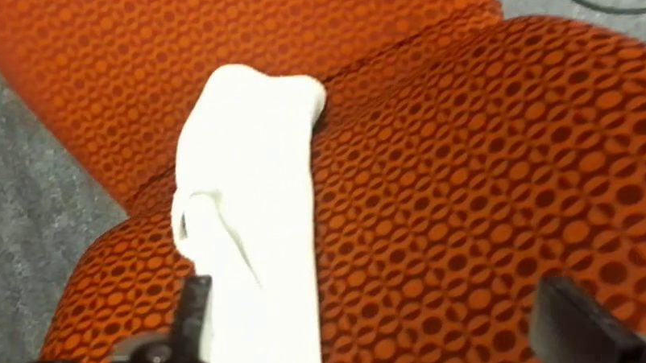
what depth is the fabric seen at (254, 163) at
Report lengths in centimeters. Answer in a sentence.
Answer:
Looking through the camera, the fabric seen at (254, 163) is about 45.5 cm away.
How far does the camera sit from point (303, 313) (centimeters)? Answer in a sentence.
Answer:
Point (303, 313) is at a depth of 36.0 cm.
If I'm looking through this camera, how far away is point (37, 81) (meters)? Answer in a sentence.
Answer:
From the viewpoint of this photo, point (37, 81) is 0.623 m away.
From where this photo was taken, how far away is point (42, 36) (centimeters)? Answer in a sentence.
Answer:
In camera coordinates, point (42, 36) has a depth of 60.7 cm.
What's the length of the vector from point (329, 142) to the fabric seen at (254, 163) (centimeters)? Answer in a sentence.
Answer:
Point (329, 142) and the fabric seen at (254, 163) sit about 8.4 cm from each other.
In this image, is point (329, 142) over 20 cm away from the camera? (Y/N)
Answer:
Y
